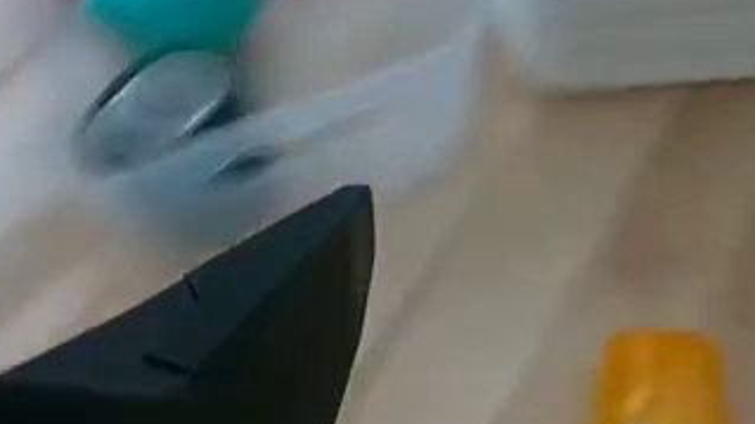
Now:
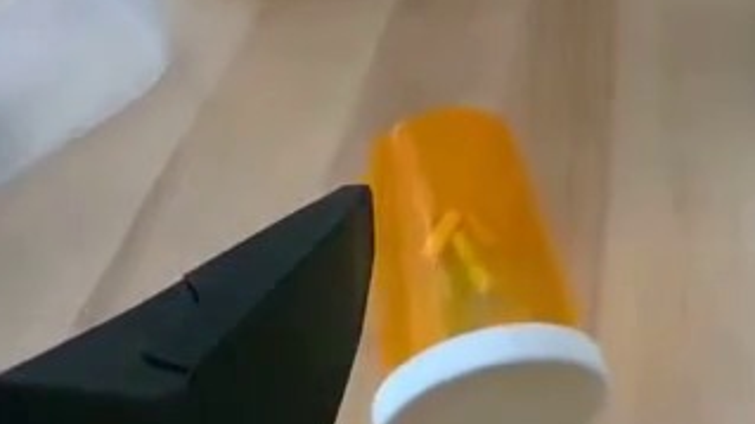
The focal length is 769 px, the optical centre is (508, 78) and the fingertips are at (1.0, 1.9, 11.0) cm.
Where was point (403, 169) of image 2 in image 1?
[636, 370]
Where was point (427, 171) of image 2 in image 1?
[651, 378]
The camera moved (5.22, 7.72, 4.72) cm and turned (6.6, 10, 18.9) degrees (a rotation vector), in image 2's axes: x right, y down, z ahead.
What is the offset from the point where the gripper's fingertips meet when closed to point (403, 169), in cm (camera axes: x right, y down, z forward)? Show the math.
Match in image 1: (636, 370)
Lens distortion: small
Corrected for the turn = (636, 370) rotated by (-6.6, -10, -18.9) degrees = (610, 428)
Shift in y = 428 - 169 = 259 px
Pixels from centre = 428 - 78 = 350 px
Depth = (focal length * move down - pixels from centre * move ahead) / shift = (769 * 7.72 - 350 * 4.72) / 259 = (5936.68 - 1652) / 259 = 4284.68 / 259 = 16.5 cm
Right of the camera = (x - centre x) * depth / focal length = (403 - 508) * 16.5 / 769 = -2.3 cm
Down from the camera = (y - centre y) * depth / focal length = (169 - 78) * 16.5 / 769 = 2.0 cm
From the fingertips = (right, down, depth) - fingertips = (-2.3, 2.0, 16.5) - (1.0, 1.9, 11.0) = (-3.3, 0.1, 5.5) cm
Between the fingers? no
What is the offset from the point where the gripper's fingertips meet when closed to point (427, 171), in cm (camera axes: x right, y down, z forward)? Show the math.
Match in image 1: (651, 378)
Lens distortion: small
Corrected for the turn = (651, 378) rotated by (-6.6, -10, -18.9) degrees = (626, 430)
Shift in y = 430 - 171 = 259 px
Pixels from centre = 430 - 78 = 352 px
Depth = (focal length * move down - pixels from centre * move ahead) / shift = (769 * 7.72 - 352 * 4.72) / 259 = (5936.68 - 1661.44) / 259 = 4275.24 / 259 = 16.5 cm
Right of the camera = (x - centre x) * depth / focal length = (427 - 508) * 16.5 / 769 = -1.7 cm
Down from the camera = (y - centre y) * depth / focal length = (171 - 78) * 16.5 / 769 = 2.0 cm
From the fingertips = (right, down, depth) - fingertips = (-1.7, 2.0, 16.5) - (1.0, 1.9, 11.0) = (-2.7, 0.1, 5.5) cm
Between the fingers? no
